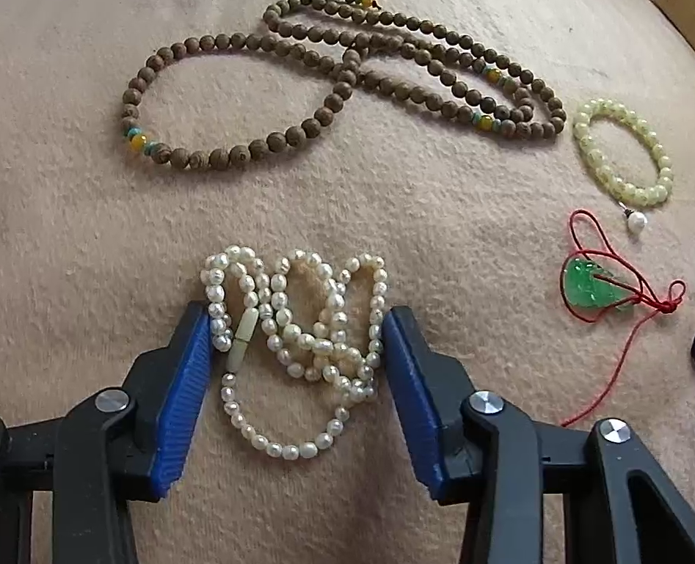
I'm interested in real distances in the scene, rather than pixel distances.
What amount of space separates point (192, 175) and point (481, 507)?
12.1 centimetres

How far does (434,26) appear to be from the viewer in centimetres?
17.9

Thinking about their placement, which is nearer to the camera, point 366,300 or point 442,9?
point 366,300

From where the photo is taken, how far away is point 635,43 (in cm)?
23.0

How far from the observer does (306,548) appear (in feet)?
0.327

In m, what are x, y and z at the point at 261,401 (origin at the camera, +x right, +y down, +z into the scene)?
(-0.021, 0.031, 0.112)

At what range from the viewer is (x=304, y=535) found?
0.101m

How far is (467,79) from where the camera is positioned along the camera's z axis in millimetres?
174

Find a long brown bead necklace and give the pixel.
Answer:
[329,75]

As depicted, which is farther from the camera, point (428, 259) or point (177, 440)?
point (428, 259)

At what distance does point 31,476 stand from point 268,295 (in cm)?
7.7

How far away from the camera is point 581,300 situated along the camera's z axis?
138 millimetres

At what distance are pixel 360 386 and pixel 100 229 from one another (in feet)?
0.288

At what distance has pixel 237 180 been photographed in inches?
5.33

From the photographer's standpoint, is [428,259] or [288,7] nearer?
[428,259]

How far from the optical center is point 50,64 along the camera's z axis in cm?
14.2

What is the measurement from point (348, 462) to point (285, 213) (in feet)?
0.243

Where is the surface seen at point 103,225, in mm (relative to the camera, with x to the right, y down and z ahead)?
(-73, -15, 121)
